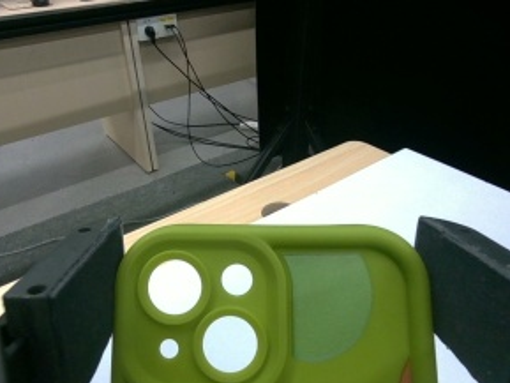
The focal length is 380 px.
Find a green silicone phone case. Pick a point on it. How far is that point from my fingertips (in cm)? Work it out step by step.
Where the fingertips would meet: pixel (269, 237), depth ≈ 11.4 cm
Green silicone phone case: pixel (306, 295), depth ≈ 8.0 cm
Ahead = object depth − fingertip depth = 8.0 − 11.4 = -3.4 cm
Right of the fingertips ≈ 0.5 cm
Down from the fingertips ≈ 1.0 cm
Total distance = √(ahead² + right² + down²) = √((-3.4)² + 0.5² + 1.0²) = 3.6 cm
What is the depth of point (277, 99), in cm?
145.1
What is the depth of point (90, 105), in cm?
153.9
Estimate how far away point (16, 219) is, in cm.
157.2
